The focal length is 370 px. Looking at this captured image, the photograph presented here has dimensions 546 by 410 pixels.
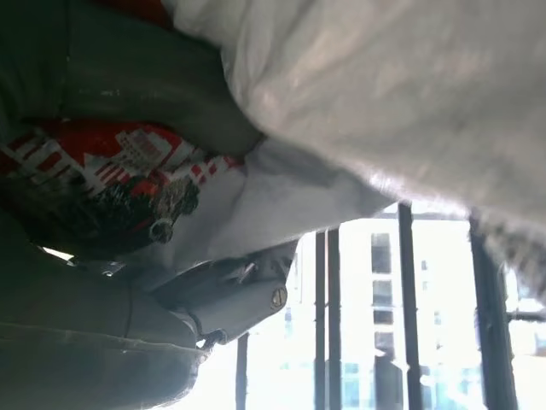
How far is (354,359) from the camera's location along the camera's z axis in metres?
2.519

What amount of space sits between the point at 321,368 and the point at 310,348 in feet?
0.493

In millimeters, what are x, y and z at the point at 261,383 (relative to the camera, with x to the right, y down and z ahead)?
(-80, 1206, 2464)

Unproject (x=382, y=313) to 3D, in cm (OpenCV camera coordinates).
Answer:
(75.2, 74.6, 257.4)

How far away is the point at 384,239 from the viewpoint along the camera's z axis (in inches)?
103.50

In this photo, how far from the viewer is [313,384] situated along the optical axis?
2.474m

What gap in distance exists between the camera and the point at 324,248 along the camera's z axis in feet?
8.517

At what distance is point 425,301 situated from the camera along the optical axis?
257.5cm

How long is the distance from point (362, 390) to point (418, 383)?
0.379 metres

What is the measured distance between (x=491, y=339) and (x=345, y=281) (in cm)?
104.0

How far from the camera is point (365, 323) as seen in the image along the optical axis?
2.557 m

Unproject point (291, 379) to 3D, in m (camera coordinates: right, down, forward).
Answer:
(0.122, 1.181, 2.474)

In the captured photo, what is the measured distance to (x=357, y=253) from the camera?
2616 millimetres

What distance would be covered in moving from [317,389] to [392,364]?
533 mm

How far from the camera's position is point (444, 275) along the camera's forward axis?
2.608 meters

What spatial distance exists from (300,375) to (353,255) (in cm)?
89.0

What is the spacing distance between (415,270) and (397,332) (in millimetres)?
446

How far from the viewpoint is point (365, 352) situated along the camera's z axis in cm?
253.0
